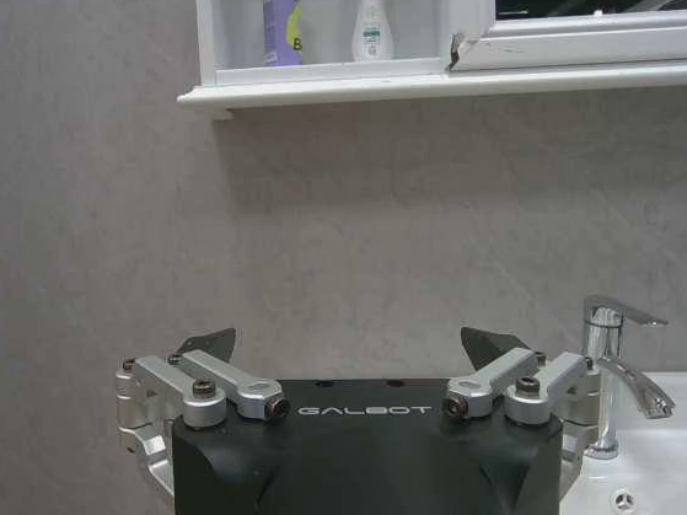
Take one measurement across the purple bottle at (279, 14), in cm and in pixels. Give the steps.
Real size ≈ 4.2 cm
Endpoints: (265, 15), (300, 14)
Size in pixels = √((300 − 265)² + (15 − 14)²) = 35 px
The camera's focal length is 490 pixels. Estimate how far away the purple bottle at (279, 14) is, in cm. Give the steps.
Distance from the camera = focal length × real size ÷ size in pixels = 490 × 4.2 ÷ 35 = 58.8 cm
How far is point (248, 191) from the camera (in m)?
0.657
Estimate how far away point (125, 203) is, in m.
0.674
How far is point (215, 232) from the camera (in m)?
0.667
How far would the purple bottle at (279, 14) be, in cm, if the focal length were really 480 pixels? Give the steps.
Distance from the camera = focal length × real size ÷ size in pixels = 480 × 4.2 ÷ 35 = 57.6 cm
